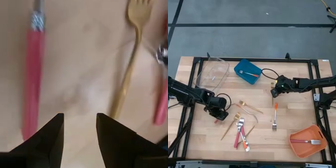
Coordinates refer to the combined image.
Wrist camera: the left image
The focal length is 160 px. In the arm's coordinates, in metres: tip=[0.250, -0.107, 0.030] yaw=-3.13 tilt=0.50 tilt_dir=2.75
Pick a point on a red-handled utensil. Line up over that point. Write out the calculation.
Red-handled utensil: pixel (34, 74)
Where the gripper would land: (54, 91)
Error right in the picture ≈ -0.019 m
Error up in the picture ≈ 0.021 m
Picture right, in the arm's axes = (cos(yaw), sin(yaw)) = (cos(-3.13), sin(-3.13)) = (-1.000, -0.012)
Picture up, in the arm's axes = (-sin(yaw), cos(yaw)) = (0.012, -1.000)
Move = error right * picture right + error up * picture up = -0.019 * (-1.000, -0.012) + 0.021 * (0.012, -1.000) = (0.019, -0.021) m
New position = tip + move = (0.250, -0.107) + (0.019, -0.021) = (0.269, -0.128) m
Distance to move = sqrt(0.019^2 + (-0.021)^2) = 0.028 m
Lined up to begin with (within 0.02 m)? 0.028 >= 0.02, so no
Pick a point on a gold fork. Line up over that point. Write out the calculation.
Gold fork: pixel (132, 60)
Where the gripper would land: (54, 91)
Error right in the picture ≈ 0.083 m
Error up in the picture ≈ 0.016 m
Picture right, in the arm's axes = (cos(yaw), sin(yaw)) = (cos(-3.13), sin(-3.13)) = (-1.000, -0.012)
Picture up, in the arm's axes = (-sin(yaw), cos(yaw)) = (0.012, -1.000)
Move = error right * picture right + error up * picture up = 0.083 * (-1.000, -0.012) + 0.016 * (0.012, -1.000) = (-0.083, -0.017) m
New position = tip + move = (0.250, -0.107) + (-0.083, -0.017) = (0.167, -0.124) m
Distance to move = sqrt((-0.083)^2 + (-0.017)^2) = 0.085 m
Lined up to begin with (within 0.02 m)? 0.085 >= 0.02, so no
